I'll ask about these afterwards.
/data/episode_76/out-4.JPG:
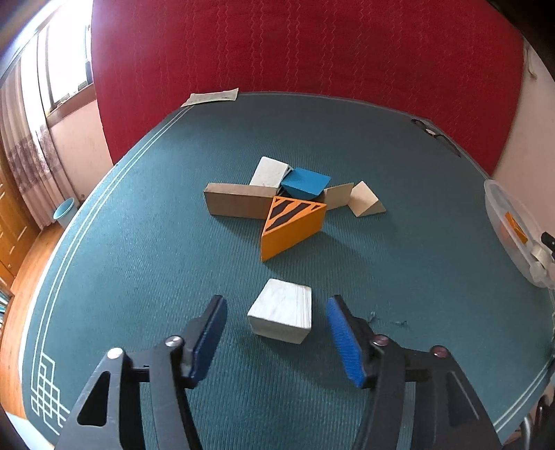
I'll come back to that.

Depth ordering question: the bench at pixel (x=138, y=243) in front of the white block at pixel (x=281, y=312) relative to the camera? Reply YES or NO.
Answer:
NO
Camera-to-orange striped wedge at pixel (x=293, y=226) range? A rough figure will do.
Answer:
About 6 inches
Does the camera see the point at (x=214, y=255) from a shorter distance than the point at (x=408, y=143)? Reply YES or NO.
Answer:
YES
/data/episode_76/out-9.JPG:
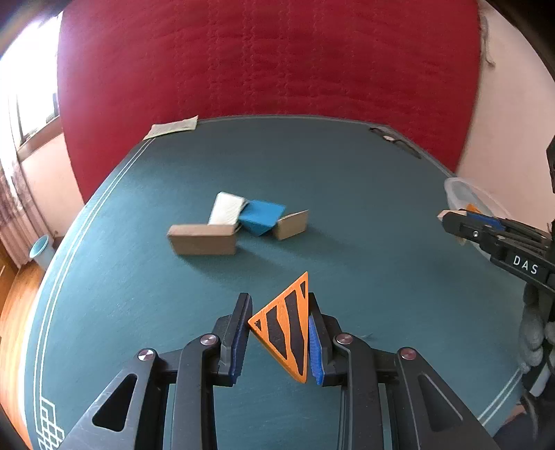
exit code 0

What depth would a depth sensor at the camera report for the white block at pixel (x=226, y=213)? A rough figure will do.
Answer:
About 8 inches
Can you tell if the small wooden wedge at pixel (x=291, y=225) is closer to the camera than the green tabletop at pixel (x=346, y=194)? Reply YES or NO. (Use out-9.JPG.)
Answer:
YES
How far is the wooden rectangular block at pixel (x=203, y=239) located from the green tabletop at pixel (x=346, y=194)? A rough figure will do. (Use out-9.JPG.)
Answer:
About 8 inches
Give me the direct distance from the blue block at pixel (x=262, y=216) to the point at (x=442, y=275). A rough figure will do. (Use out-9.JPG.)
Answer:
About 8 inches
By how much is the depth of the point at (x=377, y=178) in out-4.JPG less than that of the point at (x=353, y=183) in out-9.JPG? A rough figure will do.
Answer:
2 inches
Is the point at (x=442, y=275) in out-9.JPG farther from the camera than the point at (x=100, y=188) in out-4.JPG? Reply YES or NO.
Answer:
NO
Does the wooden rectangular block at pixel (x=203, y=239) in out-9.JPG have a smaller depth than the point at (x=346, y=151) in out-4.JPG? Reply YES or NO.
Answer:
YES
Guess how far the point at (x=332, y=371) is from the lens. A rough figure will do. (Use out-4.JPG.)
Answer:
About 4 inches
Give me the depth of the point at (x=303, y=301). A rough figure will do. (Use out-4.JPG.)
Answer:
About 5 inches
